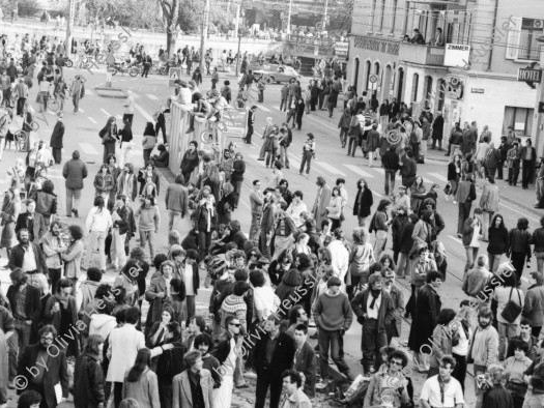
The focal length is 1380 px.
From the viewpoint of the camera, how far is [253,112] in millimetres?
45185

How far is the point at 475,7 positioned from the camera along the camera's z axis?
52.9 meters

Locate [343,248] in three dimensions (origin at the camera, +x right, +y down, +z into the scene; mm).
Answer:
(1031, 635, 19864)

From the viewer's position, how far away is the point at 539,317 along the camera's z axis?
18.5 m

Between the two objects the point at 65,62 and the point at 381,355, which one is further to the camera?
the point at 65,62

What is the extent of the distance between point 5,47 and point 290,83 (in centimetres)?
2006

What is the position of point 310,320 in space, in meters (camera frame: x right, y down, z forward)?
(0.56, 1.69, 19.99)

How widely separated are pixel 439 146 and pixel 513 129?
9.15 feet

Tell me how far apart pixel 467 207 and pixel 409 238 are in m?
5.93

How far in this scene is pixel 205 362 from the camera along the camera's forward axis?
13.9m

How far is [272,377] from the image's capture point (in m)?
14.9

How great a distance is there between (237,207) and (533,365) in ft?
55.5

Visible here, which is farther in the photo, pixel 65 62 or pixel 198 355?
pixel 65 62

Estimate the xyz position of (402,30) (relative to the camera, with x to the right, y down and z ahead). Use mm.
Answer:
(5879, -7816, 62025)

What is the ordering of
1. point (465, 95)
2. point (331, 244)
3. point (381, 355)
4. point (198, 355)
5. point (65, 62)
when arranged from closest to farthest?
point (198, 355) < point (381, 355) < point (331, 244) < point (465, 95) < point (65, 62)

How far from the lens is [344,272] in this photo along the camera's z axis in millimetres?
20208

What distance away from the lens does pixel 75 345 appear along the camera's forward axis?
1599 centimetres

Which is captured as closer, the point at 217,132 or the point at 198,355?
the point at 198,355

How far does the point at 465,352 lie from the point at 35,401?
6078 mm

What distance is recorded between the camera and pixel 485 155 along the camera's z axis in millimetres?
41464

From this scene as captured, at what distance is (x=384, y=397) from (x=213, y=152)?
17.8 metres

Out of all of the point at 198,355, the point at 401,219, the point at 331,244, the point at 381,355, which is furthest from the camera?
the point at 401,219

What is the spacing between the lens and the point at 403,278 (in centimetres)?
2440
